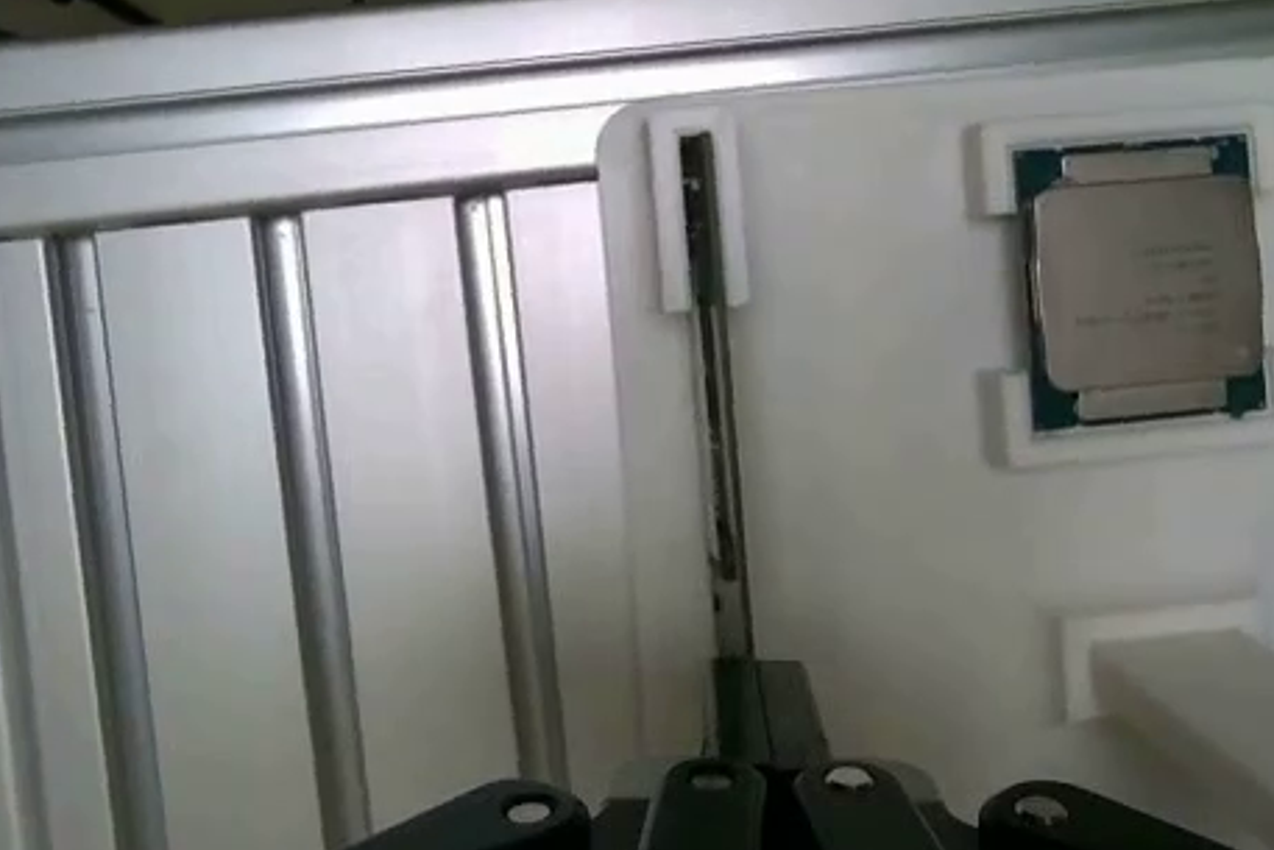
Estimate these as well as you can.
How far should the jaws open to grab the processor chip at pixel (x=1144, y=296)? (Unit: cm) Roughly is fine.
4 cm
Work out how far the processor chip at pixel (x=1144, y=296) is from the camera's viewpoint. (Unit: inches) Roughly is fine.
8 in
